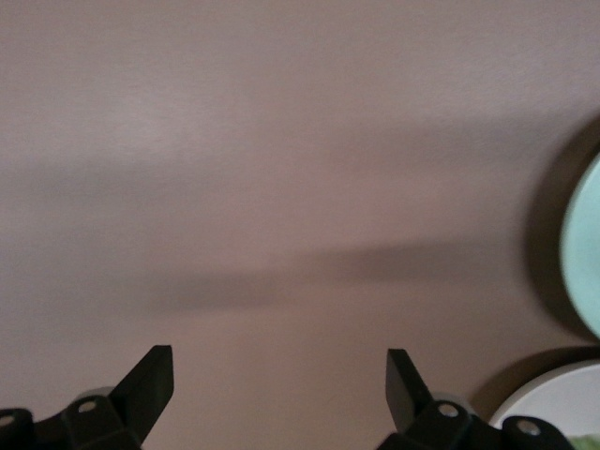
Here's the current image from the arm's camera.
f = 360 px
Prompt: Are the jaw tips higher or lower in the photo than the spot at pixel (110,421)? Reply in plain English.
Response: The jaw tips are higher in the photo.

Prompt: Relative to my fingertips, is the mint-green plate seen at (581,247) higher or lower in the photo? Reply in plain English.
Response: In the photo, the mint-green plate seen at (581,247) appears higher than the fingertips.

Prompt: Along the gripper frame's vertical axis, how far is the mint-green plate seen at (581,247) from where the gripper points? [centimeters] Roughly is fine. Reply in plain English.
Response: The TCP, moving up or down in the gripper's frame to center on the mint-green plate seen at (581,247), needs to go 4 cm up.

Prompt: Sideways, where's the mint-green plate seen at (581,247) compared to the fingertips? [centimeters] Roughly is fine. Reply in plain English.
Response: The left/right displacement of the mint-green plate seen at (581,247) relative to the tool tip is 20 cm right.

